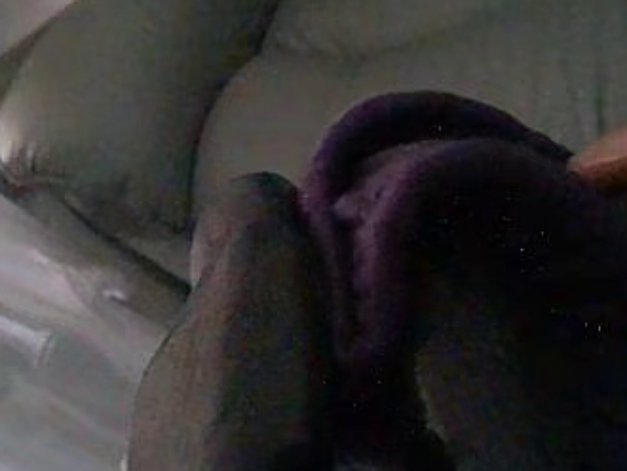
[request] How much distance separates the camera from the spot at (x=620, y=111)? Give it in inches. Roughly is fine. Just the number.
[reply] 18
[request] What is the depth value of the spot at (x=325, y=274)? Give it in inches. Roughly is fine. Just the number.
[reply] 3
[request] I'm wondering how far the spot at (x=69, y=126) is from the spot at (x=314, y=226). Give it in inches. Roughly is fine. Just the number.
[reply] 25
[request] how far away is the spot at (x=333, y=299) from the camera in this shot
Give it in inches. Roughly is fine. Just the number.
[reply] 3
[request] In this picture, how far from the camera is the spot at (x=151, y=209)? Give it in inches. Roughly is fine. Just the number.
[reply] 27
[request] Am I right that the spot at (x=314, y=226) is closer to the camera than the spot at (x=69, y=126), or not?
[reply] yes
